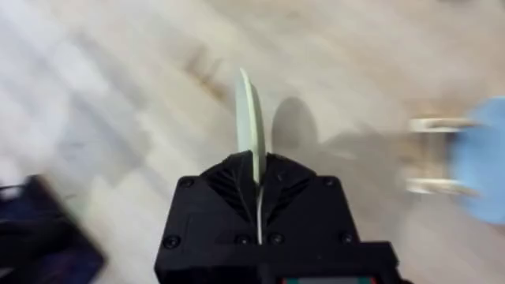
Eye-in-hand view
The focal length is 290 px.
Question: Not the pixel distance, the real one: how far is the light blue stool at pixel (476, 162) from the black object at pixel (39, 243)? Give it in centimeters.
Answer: 51 centimeters.

